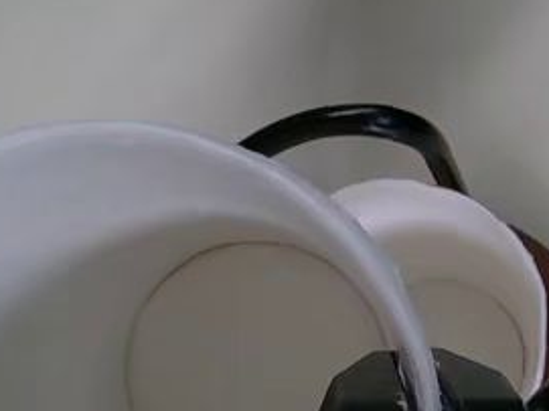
The surface at (x=146, y=314) is how far from the camera?
[1] 3.3 inches
[2] 10.0 inches
[3] 5.7 inches
Answer: 3
Work out how far the surface at (x=535, y=130) is from the surface at (x=545, y=162).
[1] 0.5 inches
[2] 0.9 inches
Answer: 1
Is the surface at (x=535, y=130) or the surface at (x=450, y=387) the nearer one?
[1] the surface at (x=535, y=130)
[2] the surface at (x=450, y=387)
Answer: 2
How far does the surface at (x=426, y=134) lie from the point of view of this shot?
[1] 13.1 inches
[2] 27.1 inches
[3] 6.3 inches
Answer: 3
Is the surface at (x=25, y=191) farther from the camera than the surface at (x=545, y=162), or is it the other way around?
[1] the surface at (x=25, y=191)
[2] the surface at (x=545, y=162)
Answer: 2
What's the range from the camera to the surface at (x=349, y=245)?
[1] 5.9 inches
[2] 3.2 inches
Answer: 2
What's the as-the-crow-flies distance from the surface at (x=349, y=245) to the surface at (x=450, y=387)?
Answer: 0.7 inches.
Not the pixel distance, the real one: how far is the surface at (x=146, y=314) from the surface at (x=426, y=134)?
[1] 2.6 inches
[2] 0.6 inches
[3] 5.1 inches
[4] 1.3 inches
Answer: 1
